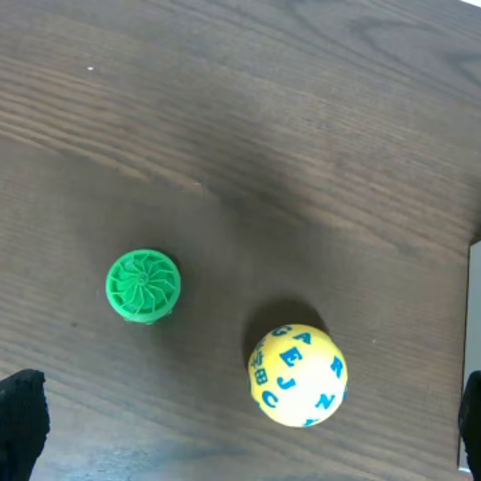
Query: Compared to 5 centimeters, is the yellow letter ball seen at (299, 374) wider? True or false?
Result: true
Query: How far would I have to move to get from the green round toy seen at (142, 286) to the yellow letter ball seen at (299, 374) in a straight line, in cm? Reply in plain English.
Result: The real-world distance between the green round toy seen at (142, 286) and the yellow letter ball seen at (299, 374) is approximately 12.3 centimeters.
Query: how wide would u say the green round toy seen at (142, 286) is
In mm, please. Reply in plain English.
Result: The green round toy seen at (142, 286) measures 53 millimeters across.
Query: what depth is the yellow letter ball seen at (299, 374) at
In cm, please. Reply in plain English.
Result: In this image, the depth of the yellow letter ball seen at (299, 374) is roughly 26.3 centimeters.
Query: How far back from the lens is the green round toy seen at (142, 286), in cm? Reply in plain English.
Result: The camera is separated from the green round toy seen at (142, 286) by 30.3 centimeters.
